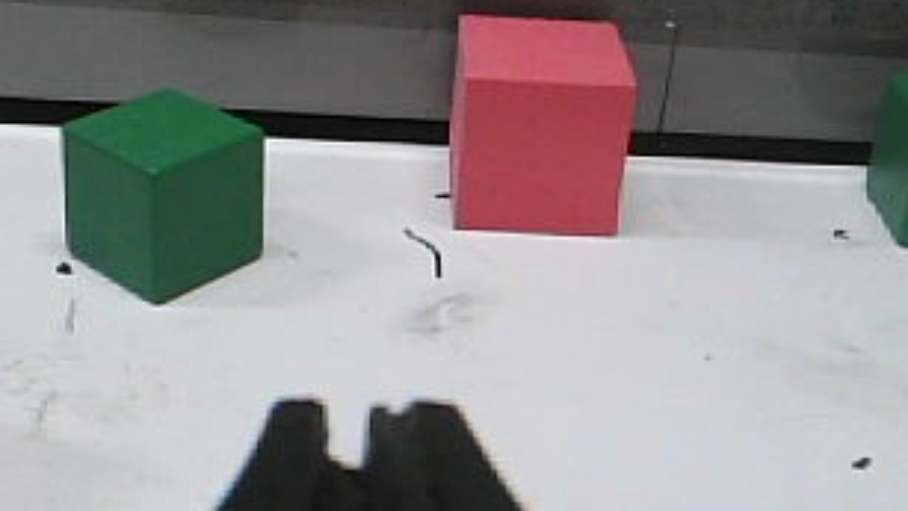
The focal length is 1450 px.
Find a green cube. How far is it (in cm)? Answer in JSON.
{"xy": [164, 175], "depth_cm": 44.9}
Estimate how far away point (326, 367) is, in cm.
44.1
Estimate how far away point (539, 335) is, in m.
0.464
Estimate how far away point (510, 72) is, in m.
0.502
